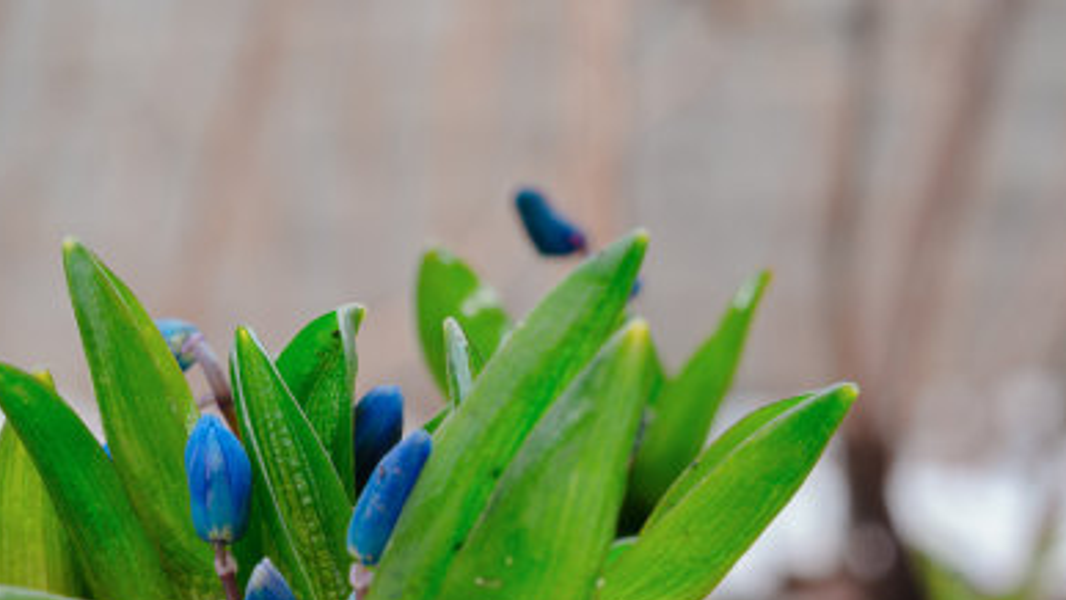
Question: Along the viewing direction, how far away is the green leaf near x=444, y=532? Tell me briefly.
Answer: I'd estimate 10.4 inches.

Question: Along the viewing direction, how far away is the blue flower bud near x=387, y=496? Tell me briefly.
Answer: I'd estimate 10.4 inches.

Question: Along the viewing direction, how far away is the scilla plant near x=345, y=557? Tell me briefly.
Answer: I'd estimate 11.3 inches.

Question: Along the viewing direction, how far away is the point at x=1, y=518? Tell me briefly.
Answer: I'd estimate 11.5 inches.

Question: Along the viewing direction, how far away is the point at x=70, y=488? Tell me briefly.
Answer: I'd estimate 10.9 inches.

